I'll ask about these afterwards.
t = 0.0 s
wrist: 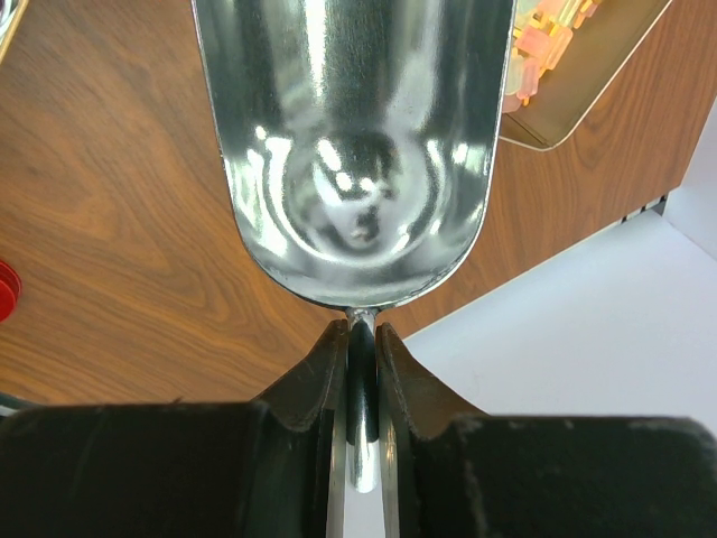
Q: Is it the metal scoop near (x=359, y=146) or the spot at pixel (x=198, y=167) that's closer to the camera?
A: metal scoop near (x=359, y=146)
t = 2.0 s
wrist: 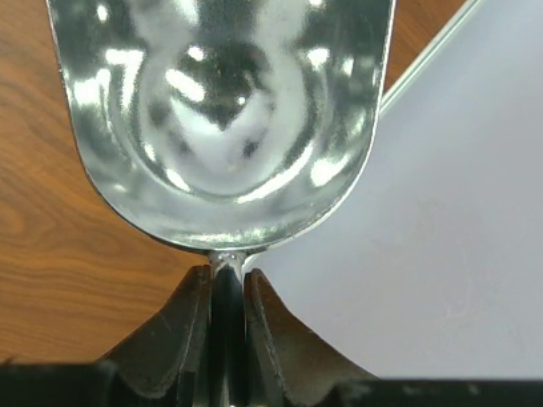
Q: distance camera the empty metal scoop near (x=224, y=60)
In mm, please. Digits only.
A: 93
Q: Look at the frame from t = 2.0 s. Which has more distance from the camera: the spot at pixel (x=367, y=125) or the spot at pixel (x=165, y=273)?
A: spot at pixel (x=165, y=273)
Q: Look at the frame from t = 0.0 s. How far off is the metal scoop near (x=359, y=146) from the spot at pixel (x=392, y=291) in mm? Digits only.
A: 37
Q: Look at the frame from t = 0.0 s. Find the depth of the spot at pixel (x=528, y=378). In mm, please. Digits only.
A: 549
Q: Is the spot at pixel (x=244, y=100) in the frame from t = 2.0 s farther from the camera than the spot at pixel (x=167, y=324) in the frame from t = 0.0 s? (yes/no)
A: No
